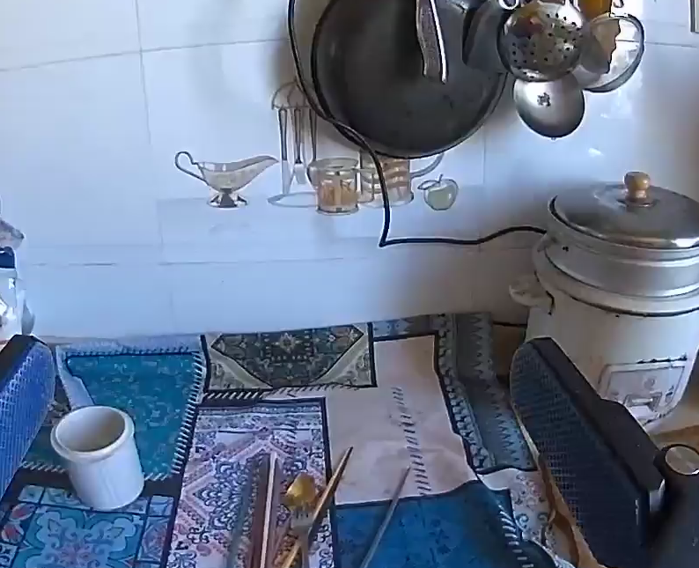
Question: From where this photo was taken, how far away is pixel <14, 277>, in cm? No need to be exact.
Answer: 64

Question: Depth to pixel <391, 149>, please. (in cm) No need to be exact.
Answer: 64

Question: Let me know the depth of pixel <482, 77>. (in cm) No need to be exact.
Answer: 60

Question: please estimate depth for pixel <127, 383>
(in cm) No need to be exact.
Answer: 76

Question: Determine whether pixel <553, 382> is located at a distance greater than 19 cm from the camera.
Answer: no

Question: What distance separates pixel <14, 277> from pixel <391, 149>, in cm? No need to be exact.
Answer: 53

